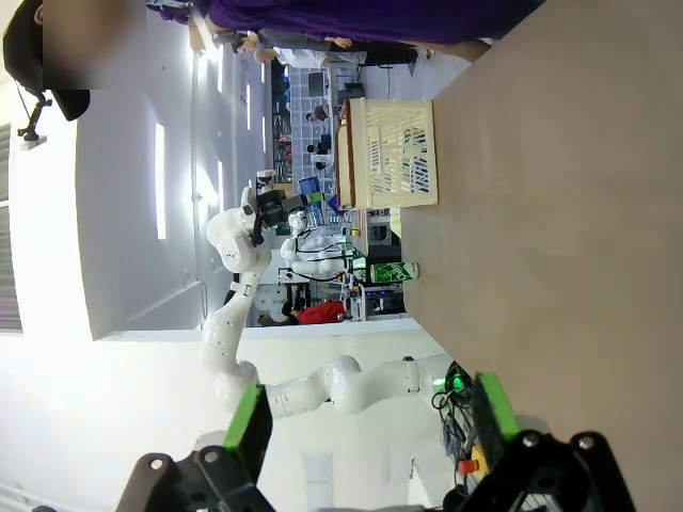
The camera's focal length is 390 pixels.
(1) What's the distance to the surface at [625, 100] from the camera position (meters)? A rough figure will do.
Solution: It's roughly 0.28 m from the lens.
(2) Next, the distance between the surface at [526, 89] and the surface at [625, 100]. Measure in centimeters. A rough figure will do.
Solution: Looks like 23 cm.
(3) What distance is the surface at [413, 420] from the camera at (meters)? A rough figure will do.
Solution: Depth: 1.51 m.
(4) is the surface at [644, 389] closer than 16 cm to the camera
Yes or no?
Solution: No
